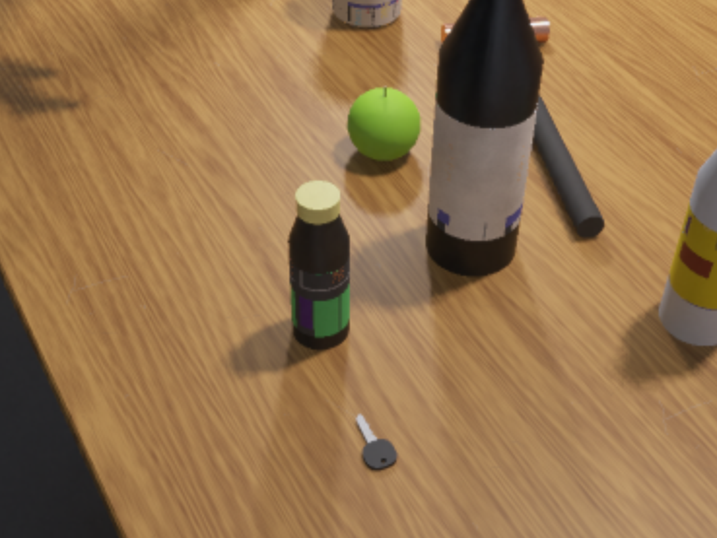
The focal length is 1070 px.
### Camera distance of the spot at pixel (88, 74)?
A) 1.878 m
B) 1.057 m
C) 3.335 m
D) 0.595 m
B

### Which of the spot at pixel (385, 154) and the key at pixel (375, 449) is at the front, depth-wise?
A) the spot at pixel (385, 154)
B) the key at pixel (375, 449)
B

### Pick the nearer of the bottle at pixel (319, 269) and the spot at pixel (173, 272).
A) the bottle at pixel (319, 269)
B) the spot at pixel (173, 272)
A

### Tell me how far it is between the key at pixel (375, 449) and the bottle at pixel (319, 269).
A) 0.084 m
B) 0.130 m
B

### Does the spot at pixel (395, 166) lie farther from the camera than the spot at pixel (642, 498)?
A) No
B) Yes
B

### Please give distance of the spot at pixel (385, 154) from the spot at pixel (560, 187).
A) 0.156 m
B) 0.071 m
A

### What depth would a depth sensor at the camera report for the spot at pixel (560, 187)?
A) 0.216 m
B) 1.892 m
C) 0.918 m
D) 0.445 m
C

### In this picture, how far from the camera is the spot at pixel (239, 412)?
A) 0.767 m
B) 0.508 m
A

